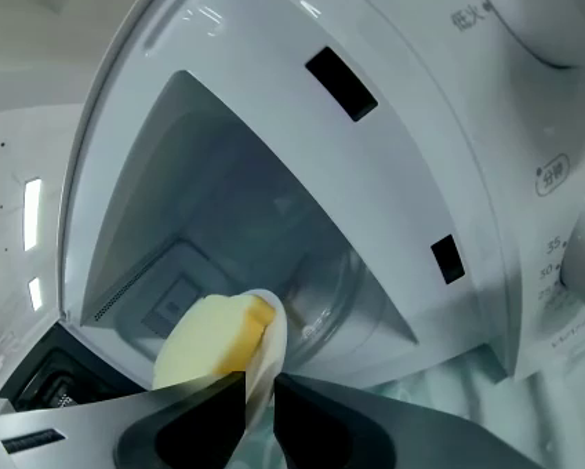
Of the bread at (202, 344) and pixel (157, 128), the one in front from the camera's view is pixel (157, 128).
